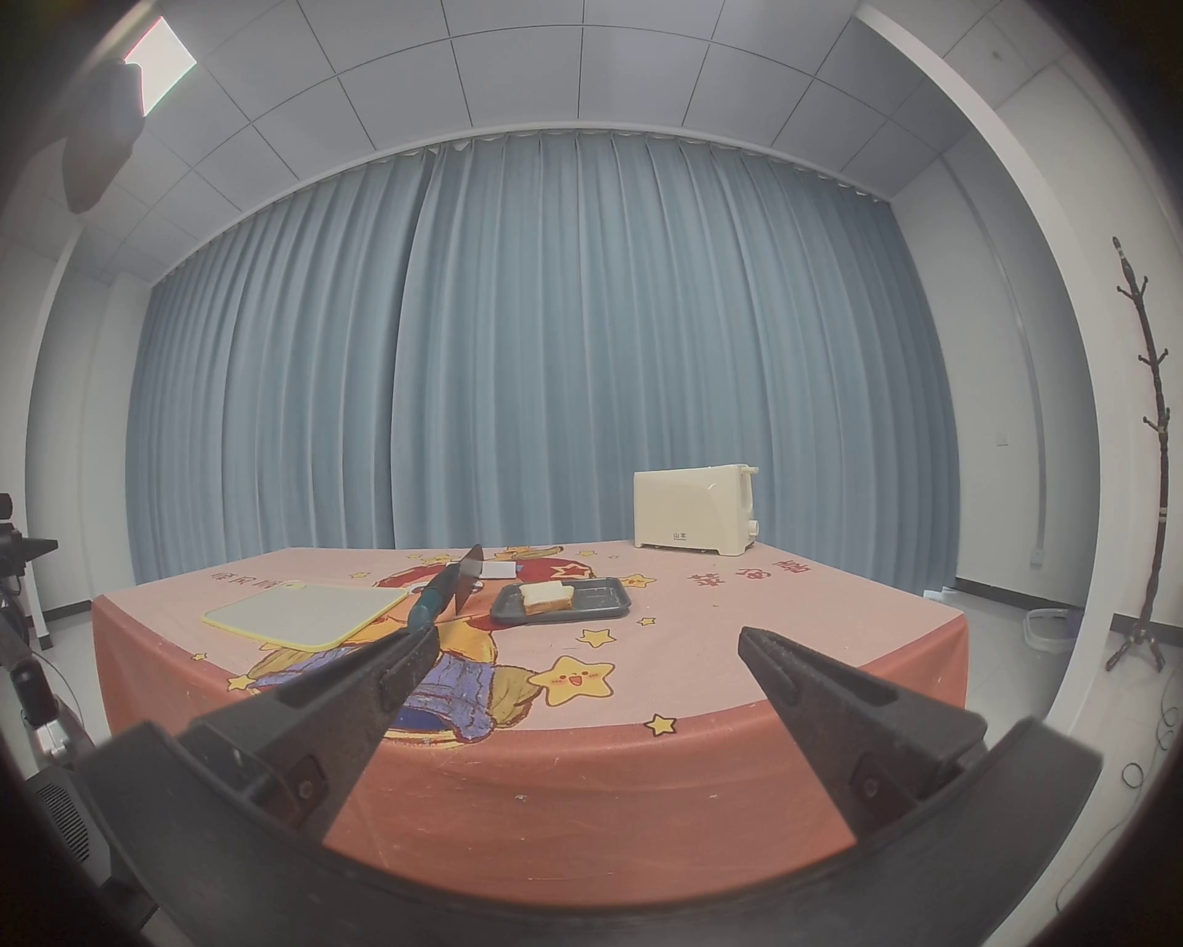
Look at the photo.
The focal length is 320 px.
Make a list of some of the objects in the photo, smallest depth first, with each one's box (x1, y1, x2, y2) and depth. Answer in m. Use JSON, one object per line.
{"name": "bread slice", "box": [520, 580, 575, 615], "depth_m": 0.334}
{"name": "black tray", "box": [490, 577, 631, 625], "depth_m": 0.384}
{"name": "cream toaster", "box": [634, 464, 758, 556], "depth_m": 0.553}

